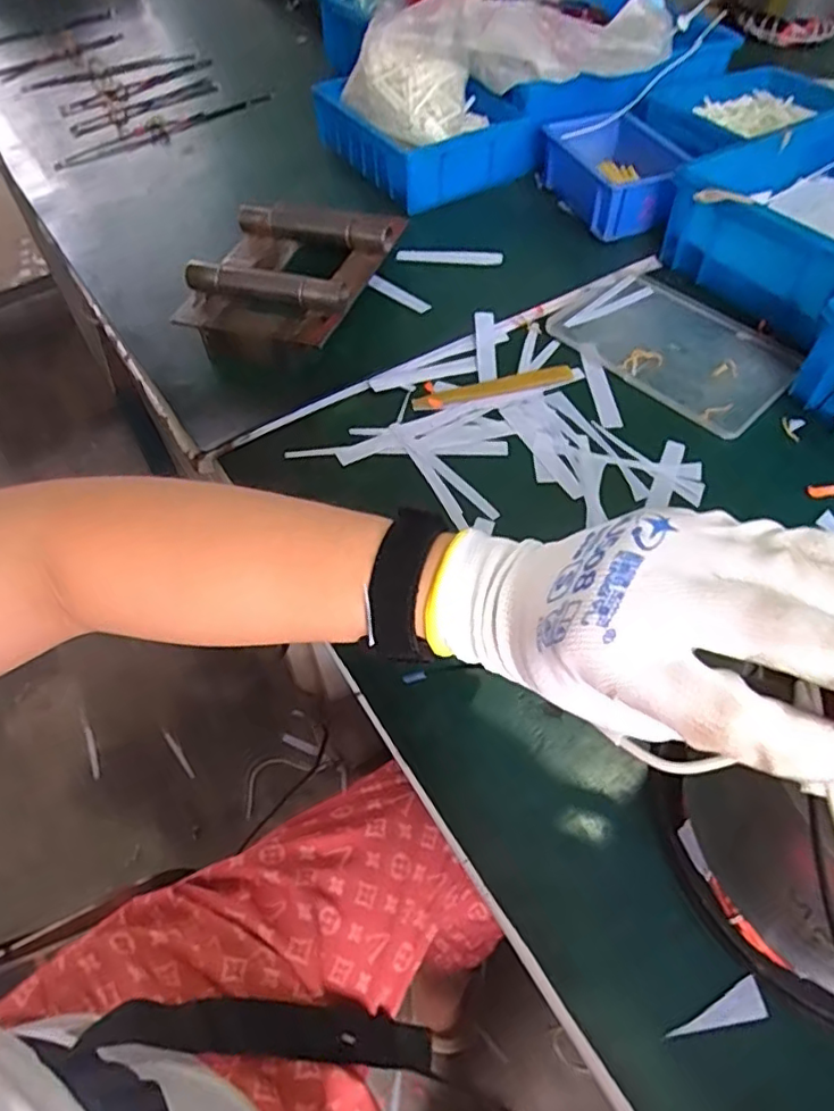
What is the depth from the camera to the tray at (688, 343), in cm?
55.5
